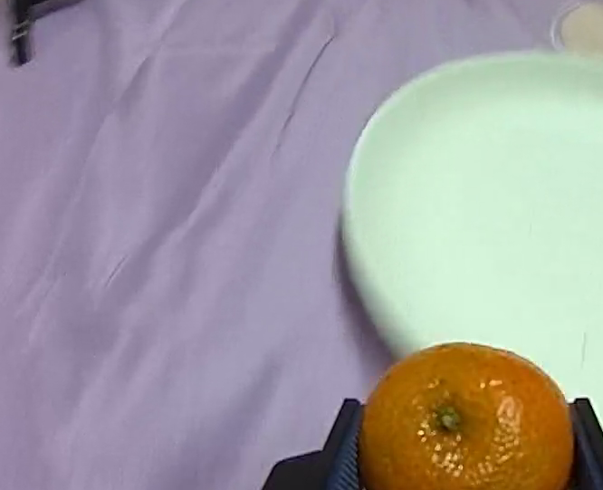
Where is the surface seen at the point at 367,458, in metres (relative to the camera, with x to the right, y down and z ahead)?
(0.011, 0.042, 0.104)

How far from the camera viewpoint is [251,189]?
0.289m

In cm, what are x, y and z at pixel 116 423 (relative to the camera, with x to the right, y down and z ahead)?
(-8.1, 7.1, 21.6)

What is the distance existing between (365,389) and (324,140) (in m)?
0.149

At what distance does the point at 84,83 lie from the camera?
37.3cm

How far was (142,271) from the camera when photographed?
0.260 m

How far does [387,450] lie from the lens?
0.328 ft

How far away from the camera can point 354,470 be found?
105 mm

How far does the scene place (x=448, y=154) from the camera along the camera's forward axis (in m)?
0.286

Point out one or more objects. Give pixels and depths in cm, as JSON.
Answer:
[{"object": "lilac cloth", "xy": [100, 257], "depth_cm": 26.8}, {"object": "white plate", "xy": [580, 201], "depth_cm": 26.9}, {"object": "orange tangerine", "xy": [465, 461], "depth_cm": 9.2}]

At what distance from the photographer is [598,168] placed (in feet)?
0.928

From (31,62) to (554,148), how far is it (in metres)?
0.405

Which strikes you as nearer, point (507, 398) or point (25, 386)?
point (507, 398)

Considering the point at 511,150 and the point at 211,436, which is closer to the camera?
the point at 211,436

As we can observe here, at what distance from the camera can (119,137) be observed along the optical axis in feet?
1.055

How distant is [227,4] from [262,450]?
362 millimetres

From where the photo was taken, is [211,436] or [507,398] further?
[211,436]

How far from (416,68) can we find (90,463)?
0.304 metres
